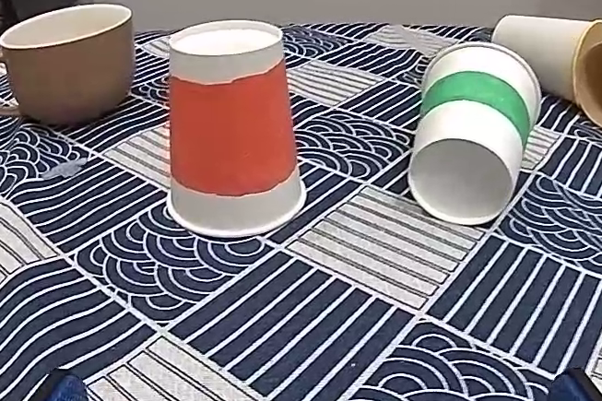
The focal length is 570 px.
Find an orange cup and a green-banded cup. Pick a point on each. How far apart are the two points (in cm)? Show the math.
Orange cup: pixel (232, 128), depth ≈ 25.3 cm
Green-banded cup: pixel (471, 135), depth ≈ 25.8 cm
Offset in the image plane ≈ 11.0 cm
Depth offset = 25.8 − 25.3 = 0.5 cm
Total distance = √(offset in the image plane² + depth offset²) = √(11.0² + 0.5²) = 11.0 cm
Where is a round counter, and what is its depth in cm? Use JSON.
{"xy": [225, 352], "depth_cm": 21.6}
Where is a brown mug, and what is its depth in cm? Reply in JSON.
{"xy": [71, 62], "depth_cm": 34.0}
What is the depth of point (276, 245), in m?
0.273
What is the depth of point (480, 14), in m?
1.090
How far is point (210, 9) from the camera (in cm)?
105.1
